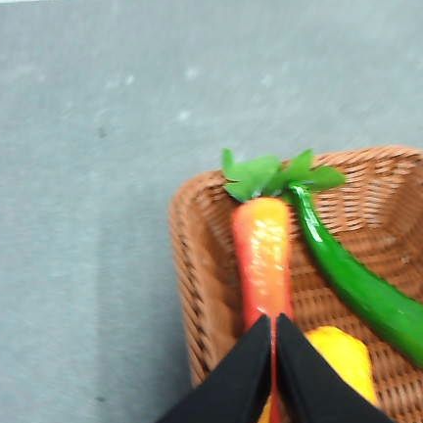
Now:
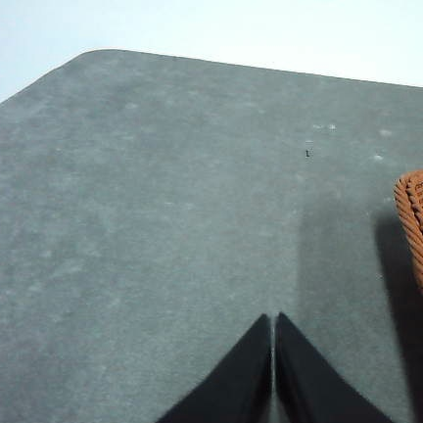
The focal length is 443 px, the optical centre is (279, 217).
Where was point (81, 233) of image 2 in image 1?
out of view
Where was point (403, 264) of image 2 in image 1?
hidden
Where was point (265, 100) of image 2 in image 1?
[45, 56]
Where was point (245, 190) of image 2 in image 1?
[28, 214]
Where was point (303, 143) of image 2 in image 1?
[95, 117]
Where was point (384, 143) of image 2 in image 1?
[190, 90]
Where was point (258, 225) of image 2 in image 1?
[49, 263]
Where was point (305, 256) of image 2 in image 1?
[105, 289]
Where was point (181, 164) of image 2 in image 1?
out of view
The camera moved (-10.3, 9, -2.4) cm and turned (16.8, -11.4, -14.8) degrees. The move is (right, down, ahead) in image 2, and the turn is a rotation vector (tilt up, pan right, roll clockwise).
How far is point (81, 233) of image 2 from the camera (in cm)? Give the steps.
Match in image 1: out of view, so can't triangulate
Depth by eye: about 33.0 cm
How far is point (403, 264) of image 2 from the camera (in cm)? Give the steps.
Match in image 1: hidden, so can't triangulate
Depth by eye: about 34.2 cm
